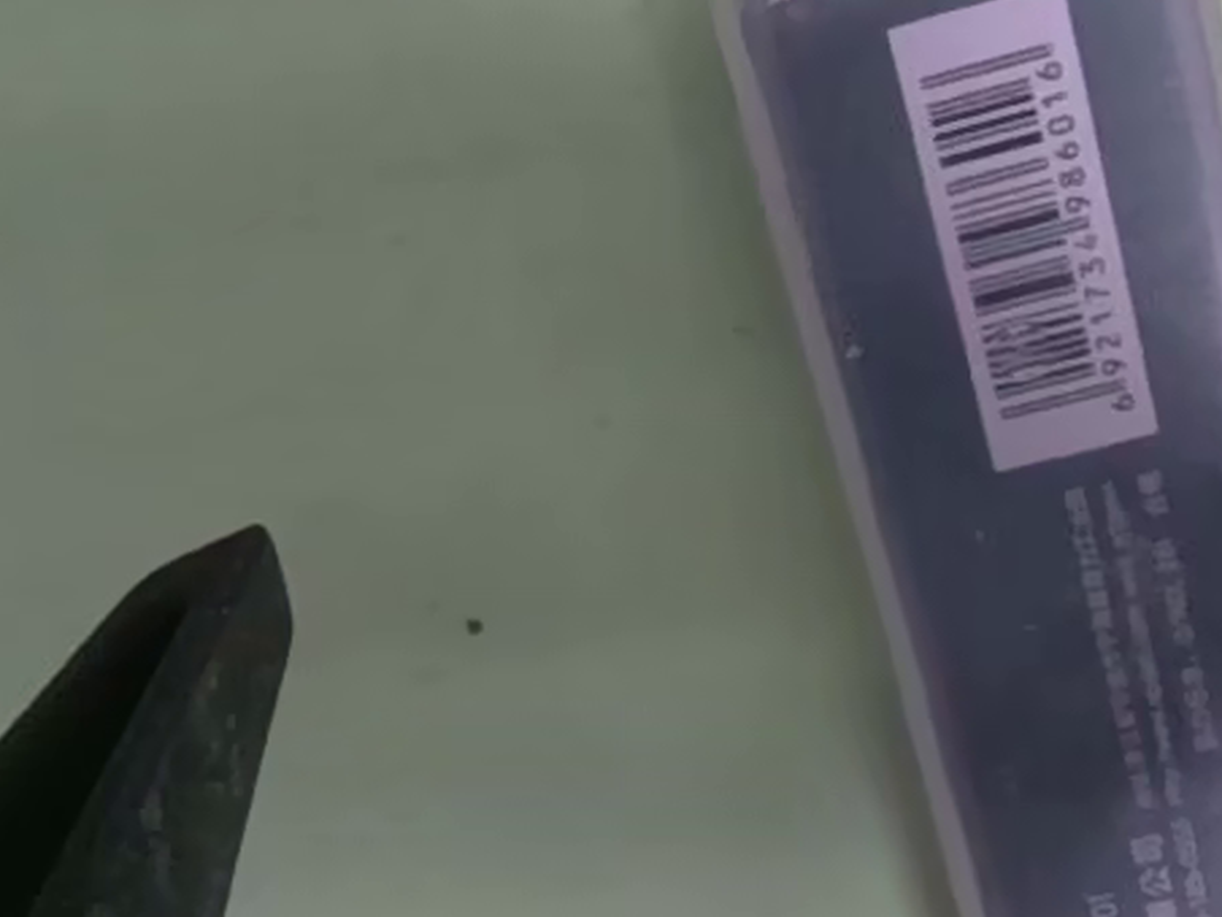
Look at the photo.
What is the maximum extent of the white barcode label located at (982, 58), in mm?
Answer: 34 millimetres.
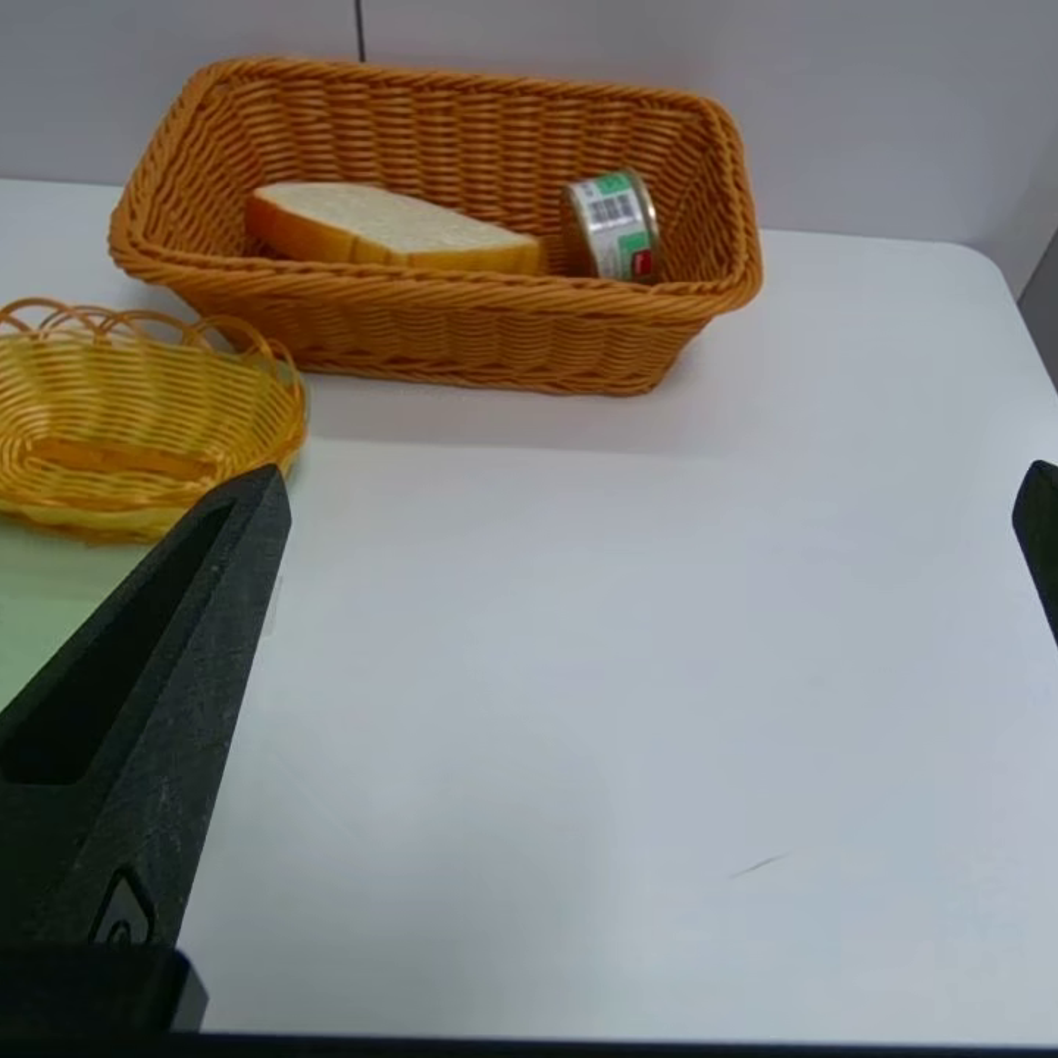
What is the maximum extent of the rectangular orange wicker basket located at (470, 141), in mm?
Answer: 292 millimetres.
